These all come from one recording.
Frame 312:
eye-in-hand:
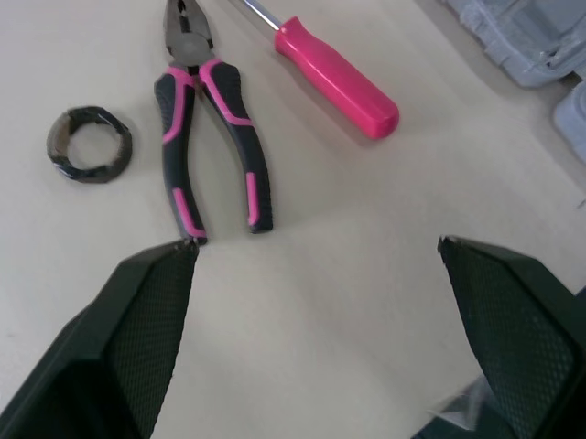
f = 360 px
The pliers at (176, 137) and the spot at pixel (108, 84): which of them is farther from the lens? The spot at pixel (108, 84)
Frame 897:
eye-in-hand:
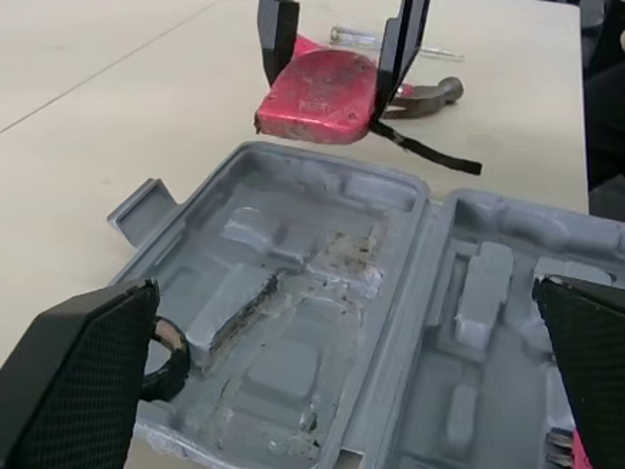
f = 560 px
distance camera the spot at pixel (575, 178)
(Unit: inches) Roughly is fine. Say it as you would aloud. Fourteen inches
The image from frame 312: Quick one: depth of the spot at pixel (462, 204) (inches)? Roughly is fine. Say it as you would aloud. Eight inches
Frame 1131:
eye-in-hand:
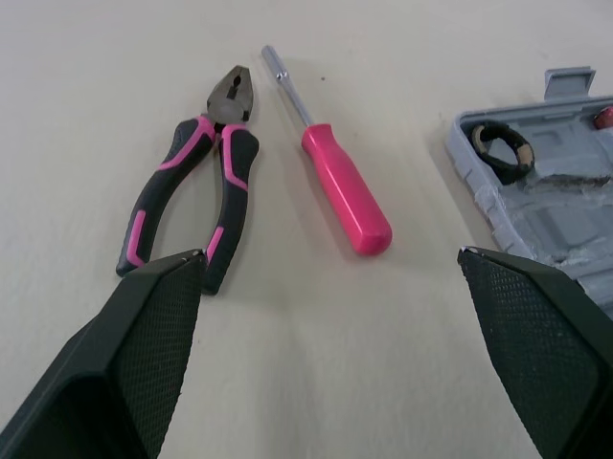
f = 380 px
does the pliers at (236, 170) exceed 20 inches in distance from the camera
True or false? False
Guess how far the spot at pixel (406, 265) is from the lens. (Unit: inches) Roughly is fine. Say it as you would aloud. Eight inches
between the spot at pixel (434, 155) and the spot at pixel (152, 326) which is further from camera The spot at pixel (434, 155)
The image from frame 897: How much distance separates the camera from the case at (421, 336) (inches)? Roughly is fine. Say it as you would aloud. Nine inches
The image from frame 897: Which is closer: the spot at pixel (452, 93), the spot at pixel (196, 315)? The spot at pixel (196, 315)
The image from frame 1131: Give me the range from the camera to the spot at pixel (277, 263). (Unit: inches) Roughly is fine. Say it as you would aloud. Eight inches
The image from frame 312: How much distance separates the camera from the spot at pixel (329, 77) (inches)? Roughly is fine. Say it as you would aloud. Eight inches
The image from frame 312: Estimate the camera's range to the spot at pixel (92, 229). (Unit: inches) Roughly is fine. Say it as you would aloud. Eight inches
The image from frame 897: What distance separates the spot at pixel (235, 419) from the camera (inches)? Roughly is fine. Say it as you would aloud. Eight inches
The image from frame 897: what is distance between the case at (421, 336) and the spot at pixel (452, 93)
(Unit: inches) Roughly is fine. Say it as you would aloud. Ten inches
